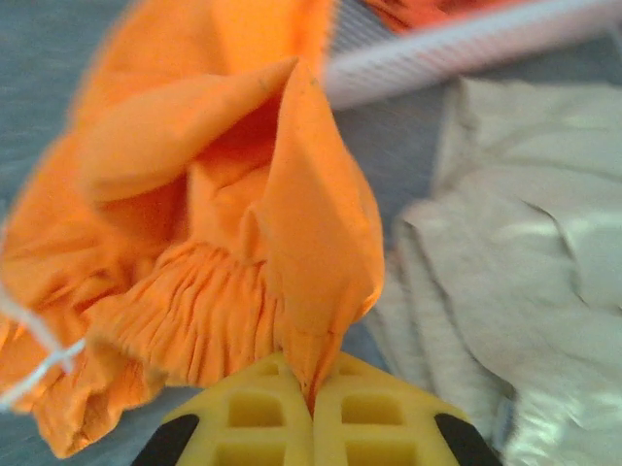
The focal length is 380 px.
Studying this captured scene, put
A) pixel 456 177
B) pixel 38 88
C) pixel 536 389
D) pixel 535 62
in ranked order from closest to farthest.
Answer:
pixel 536 389 < pixel 456 177 < pixel 535 62 < pixel 38 88

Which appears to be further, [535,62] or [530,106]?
[535,62]

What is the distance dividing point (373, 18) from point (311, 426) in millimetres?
391

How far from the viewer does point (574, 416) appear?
0.216 meters

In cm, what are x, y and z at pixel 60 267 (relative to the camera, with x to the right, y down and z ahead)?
(-18.1, 2.7, 26.8)

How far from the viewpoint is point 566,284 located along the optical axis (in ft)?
0.810

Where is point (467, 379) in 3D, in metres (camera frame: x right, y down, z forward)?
(0.095, 0.093, 0.234)

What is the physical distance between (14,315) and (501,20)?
38.2 centimetres

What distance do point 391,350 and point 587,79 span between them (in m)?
0.298

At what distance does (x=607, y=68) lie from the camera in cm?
33.7

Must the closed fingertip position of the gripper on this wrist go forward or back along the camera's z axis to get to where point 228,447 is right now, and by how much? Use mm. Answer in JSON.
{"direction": "back", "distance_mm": 35}

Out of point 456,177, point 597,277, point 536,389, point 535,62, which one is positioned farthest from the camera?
point 535,62

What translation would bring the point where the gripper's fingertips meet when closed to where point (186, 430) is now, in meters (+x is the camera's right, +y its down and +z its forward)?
(-0.021, -0.004, -0.034)

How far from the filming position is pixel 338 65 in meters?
0.241

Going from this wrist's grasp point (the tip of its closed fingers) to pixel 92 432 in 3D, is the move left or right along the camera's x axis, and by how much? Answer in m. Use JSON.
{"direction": "left", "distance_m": 0.148}

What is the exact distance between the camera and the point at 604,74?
13.22 inches

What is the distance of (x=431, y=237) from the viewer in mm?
252

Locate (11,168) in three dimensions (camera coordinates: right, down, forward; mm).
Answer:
(-292, -59, 362)

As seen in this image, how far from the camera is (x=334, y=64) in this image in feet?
0.791

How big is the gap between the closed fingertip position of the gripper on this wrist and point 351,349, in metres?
0.205

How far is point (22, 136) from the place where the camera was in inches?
14.63

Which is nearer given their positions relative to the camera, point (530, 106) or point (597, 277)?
point (597, 277)

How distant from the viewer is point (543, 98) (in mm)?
318

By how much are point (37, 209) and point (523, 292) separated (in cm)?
38.3

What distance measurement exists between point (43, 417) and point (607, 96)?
0.497 m

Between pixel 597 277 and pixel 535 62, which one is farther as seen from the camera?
pixel 535 62

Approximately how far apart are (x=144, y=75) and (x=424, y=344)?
323 millimetres
